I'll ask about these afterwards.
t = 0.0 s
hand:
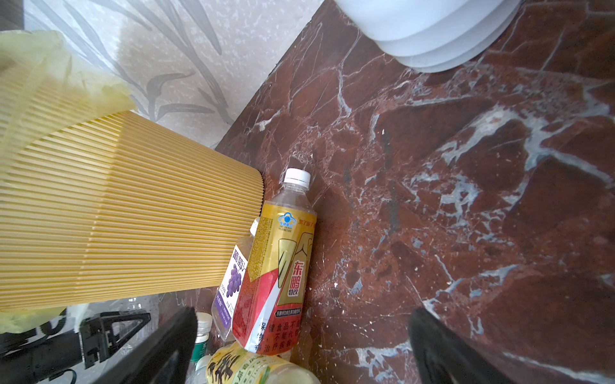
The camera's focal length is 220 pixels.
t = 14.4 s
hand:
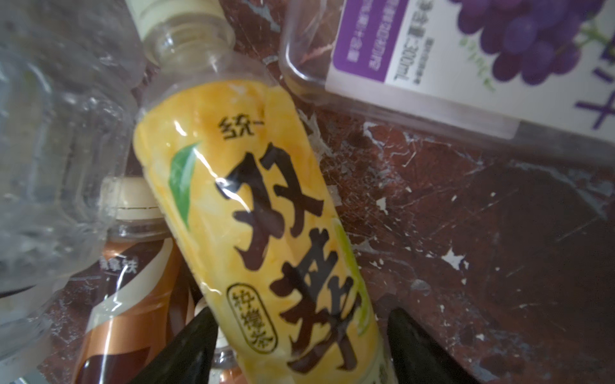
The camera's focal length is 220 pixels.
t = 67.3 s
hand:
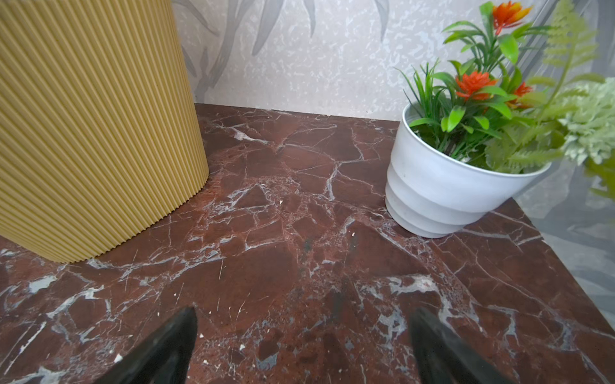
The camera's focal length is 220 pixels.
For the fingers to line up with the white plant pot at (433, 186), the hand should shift 12.8 centimetres right.
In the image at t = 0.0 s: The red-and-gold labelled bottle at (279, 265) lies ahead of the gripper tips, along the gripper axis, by 10.5 centimetres.
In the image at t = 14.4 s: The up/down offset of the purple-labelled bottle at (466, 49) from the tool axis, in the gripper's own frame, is 9.4 centimetres up.
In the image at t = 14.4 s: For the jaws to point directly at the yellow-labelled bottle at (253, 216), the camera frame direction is up.
